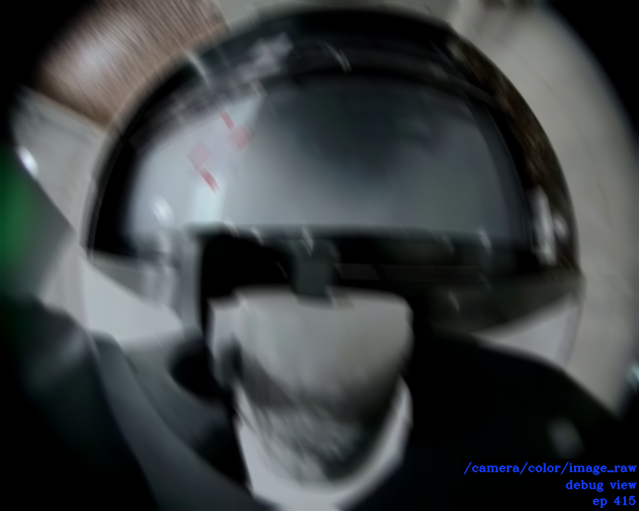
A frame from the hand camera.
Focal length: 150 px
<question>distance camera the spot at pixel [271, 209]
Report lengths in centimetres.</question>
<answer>40.4</answer>
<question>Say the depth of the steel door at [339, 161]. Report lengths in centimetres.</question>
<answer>38.0</answer>
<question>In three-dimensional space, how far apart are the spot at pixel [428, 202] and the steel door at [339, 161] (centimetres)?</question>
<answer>26.5</answer>
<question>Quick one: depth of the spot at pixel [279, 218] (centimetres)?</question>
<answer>40.0</answer>
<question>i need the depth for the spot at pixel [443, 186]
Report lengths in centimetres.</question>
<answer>32.9</answer>
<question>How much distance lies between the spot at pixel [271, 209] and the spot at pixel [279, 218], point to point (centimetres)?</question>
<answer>3.8</answer>
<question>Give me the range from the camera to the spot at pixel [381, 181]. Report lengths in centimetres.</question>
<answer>35.9</answer>
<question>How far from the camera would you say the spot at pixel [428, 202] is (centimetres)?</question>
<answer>33.7</answer>
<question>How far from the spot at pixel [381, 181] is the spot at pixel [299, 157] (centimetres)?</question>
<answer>24.8</answer>
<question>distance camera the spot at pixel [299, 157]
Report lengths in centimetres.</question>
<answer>39.9</answer>
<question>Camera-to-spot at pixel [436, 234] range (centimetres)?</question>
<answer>33.1</answer>
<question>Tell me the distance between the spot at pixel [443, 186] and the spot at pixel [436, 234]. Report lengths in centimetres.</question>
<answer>14.4</answer>
